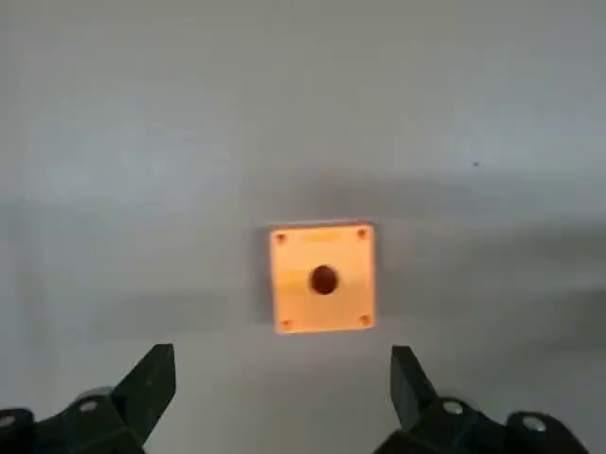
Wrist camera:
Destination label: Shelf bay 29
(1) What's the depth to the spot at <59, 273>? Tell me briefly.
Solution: The spot at <59, 273> sits about 28.4 centimetres away.
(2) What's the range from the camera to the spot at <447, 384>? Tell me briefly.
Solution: I'd estimate 30.7 centimetres.
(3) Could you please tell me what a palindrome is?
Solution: A palindrome is a word or phrase that reads the same forwards and backwards, such as "level".
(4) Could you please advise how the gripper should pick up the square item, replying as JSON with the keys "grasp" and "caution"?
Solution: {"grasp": "Centre the fingers over the item and close them gently on two opposite sides.", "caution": "Avoid pressing on the round spot in the middle of the top face."}
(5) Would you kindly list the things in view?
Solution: A square orange piece, two black gripper fingers and a grey surface.
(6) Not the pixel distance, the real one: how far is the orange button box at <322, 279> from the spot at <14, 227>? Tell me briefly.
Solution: It's about 23.8 centimetres.
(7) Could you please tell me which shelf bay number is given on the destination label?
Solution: Shelf bay 29.
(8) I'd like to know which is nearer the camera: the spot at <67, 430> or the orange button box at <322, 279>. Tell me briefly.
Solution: The closer one is the spot at <67, 430>.
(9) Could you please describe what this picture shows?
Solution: A square orange piece with a dark round spot in its middle sits on a plain grey surface, with two black gripper fingers reaching in from the bottom of the view.
